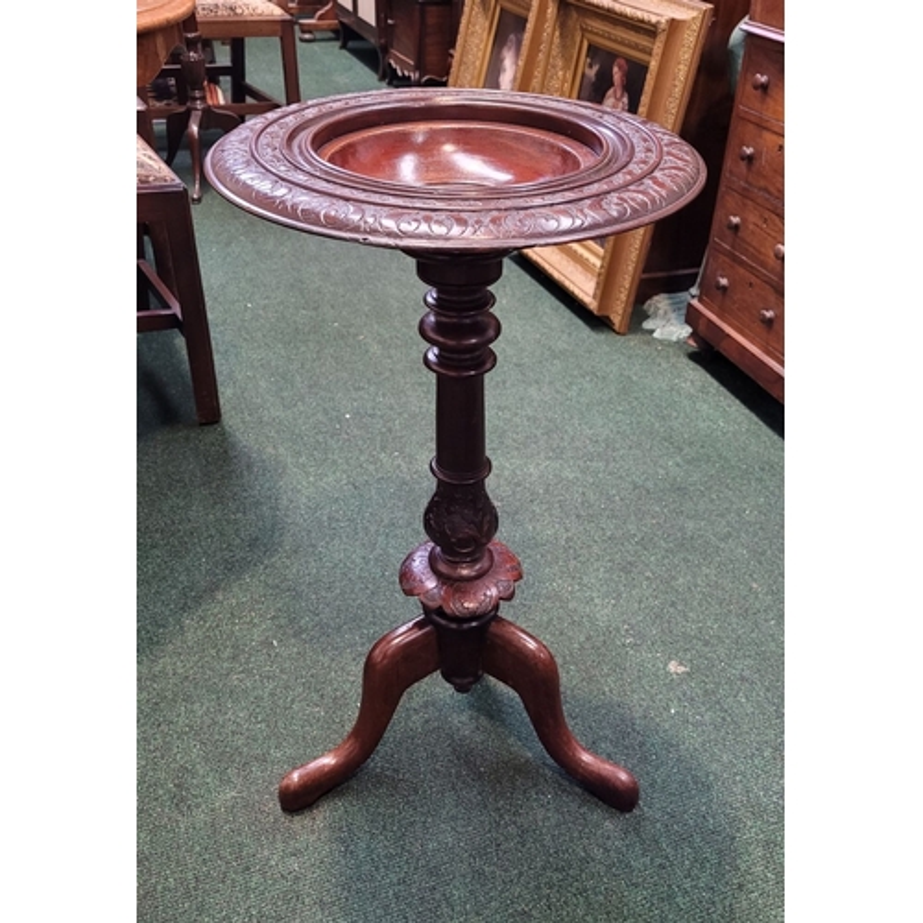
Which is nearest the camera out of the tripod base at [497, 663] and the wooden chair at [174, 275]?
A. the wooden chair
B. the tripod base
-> B
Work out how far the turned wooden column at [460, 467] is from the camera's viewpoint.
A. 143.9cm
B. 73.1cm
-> A
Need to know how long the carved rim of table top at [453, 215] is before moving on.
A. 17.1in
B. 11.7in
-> A
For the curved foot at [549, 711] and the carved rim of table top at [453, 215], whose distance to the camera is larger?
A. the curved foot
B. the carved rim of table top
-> A
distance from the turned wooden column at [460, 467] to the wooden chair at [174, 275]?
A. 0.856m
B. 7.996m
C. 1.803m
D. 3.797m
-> A
